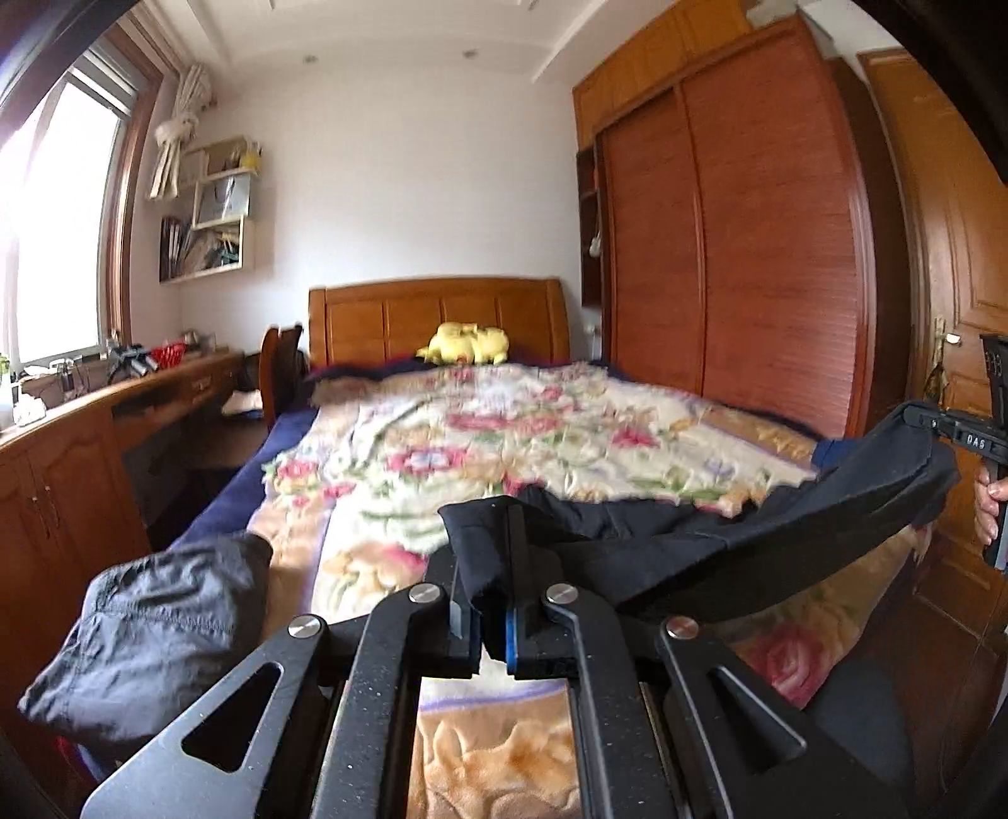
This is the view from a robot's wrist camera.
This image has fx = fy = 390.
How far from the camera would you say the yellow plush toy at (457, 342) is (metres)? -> roughly 1.812 metres
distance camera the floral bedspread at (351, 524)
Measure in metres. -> roughly 0.597 metres
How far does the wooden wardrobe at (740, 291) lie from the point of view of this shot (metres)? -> roughly 1.084 metres
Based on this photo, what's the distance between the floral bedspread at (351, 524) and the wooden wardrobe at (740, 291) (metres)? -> roughly 1.333 metres
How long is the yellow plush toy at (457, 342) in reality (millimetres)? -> roughly 380 millimetres
